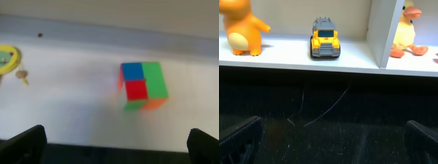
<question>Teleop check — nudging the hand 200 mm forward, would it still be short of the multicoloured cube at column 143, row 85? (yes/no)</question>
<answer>No.</answer>
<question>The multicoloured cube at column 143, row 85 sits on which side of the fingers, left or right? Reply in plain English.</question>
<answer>Compared with the jaws, the multicoloured cube at column 143, row 85 is off to the right.</answer>
